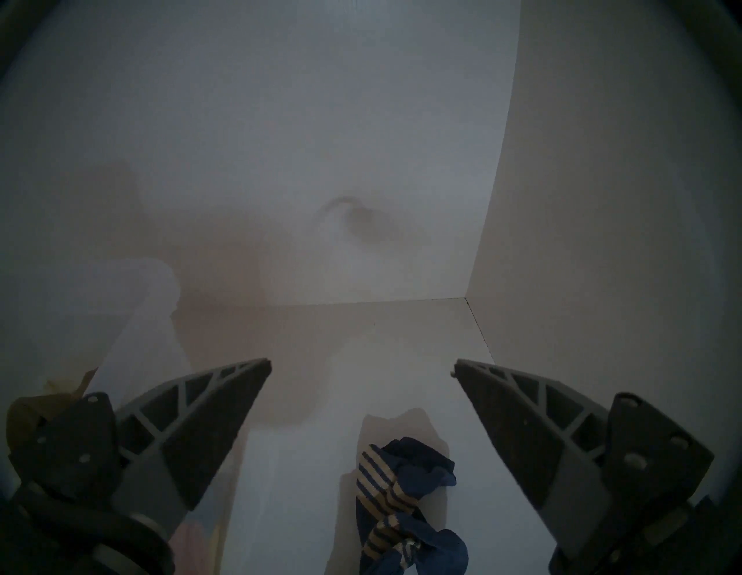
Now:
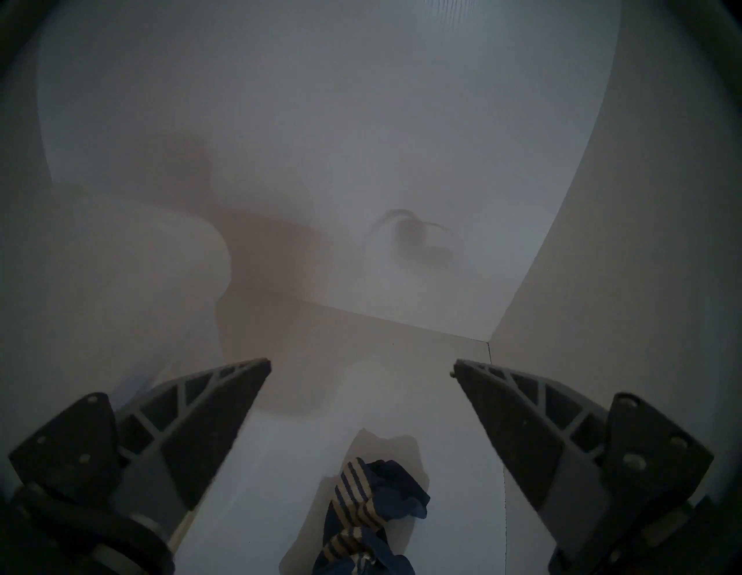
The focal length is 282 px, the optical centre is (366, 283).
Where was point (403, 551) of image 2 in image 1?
[444, 524]
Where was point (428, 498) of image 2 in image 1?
[452, 463]
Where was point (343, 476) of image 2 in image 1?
[362, 468]
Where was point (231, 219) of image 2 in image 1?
[173, 240]
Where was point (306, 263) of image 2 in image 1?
[264, 266]
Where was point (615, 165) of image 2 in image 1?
[546, 87]
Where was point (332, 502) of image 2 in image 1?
[358, 498]
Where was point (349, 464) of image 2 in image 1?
[364, 454]
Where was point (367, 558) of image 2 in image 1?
[411, 544]
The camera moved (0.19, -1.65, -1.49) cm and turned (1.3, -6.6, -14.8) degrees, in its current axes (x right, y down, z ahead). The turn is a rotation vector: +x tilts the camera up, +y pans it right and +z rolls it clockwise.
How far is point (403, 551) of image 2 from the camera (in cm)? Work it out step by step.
Same point in image 1: (444, 524)
Lens distortion: too large to triangulate
Depth by eye ≈ 23.5 cm
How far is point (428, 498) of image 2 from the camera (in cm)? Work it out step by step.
Same point in image 1: (452, 463)
Lens distortion: too large to triangulate
Depth by eye ≈ 27.1 cm
